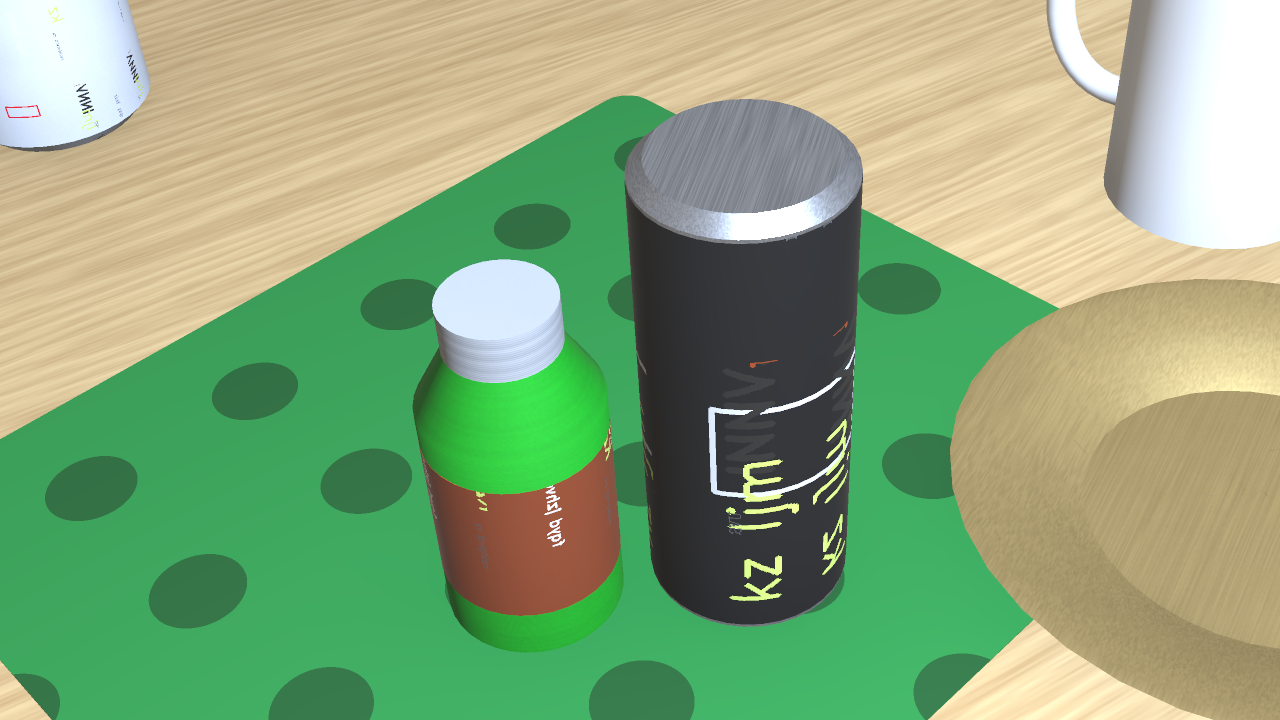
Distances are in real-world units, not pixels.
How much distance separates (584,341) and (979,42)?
232 mm

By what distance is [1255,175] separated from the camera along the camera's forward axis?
0.52 metres

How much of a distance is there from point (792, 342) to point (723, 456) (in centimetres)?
3.7

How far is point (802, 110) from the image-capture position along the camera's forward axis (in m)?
0.37

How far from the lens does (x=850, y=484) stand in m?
0.47

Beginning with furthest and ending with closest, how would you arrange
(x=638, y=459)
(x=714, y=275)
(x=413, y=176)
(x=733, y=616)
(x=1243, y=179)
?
(x=413, y=176), (x=1243, y=179), (x=638, y=459), (x=733, y=616), (x=714, y=275)

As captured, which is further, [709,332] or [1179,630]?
[1179,630]

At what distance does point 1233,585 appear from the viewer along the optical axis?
0.43 meters

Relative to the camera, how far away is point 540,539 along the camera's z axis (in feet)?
1.32

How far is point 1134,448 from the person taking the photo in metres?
0.47

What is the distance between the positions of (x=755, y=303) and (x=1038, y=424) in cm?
14.7

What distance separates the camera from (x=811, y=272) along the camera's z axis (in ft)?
1.17

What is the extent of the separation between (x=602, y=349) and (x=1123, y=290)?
0.533 feet

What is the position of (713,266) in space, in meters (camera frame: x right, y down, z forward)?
(0.016, -0.020, 0.351)

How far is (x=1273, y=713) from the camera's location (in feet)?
1.26

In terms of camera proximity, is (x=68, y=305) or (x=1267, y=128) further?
(x=68, y=305)

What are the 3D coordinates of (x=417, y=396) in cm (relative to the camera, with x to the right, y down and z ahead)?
(-5.4, 0.9, 40.0)
